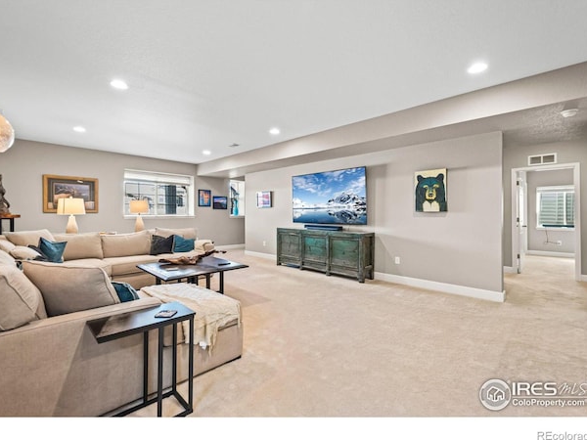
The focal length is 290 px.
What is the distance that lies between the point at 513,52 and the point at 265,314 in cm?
337

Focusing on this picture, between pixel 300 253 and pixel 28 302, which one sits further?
pixel 300 253

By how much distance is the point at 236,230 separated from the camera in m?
9.09

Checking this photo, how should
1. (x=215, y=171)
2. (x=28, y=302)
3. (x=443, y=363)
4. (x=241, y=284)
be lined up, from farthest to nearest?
(x=215, y=171) → (x=241, y=284) → (x=443, y=363) → (x=28, y=302)

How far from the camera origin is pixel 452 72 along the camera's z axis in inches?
113

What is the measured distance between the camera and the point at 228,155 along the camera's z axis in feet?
22.6

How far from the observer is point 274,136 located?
5181 mm

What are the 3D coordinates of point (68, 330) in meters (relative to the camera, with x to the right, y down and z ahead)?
(-1.14, 0.56, 1.45)

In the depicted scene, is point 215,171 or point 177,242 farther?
point 215,171

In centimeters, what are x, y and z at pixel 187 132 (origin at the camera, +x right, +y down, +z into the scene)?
(-182, -150, 493)

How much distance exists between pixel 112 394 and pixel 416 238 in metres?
4.23

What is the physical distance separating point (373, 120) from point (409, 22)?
6.82 feet

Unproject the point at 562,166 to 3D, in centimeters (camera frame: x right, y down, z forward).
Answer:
(443, -88, 492)

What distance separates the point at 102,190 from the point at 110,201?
0.98 feet

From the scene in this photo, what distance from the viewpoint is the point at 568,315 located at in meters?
3.25

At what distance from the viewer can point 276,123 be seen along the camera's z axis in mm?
4467

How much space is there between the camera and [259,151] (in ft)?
20.0

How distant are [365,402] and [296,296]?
2200 millimetres

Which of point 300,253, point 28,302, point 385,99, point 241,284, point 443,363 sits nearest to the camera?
point 28,302

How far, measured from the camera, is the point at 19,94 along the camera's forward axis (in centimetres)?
331

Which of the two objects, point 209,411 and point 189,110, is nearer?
point 209,411

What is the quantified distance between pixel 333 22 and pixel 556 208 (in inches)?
324

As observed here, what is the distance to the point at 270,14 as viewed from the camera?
2.04m
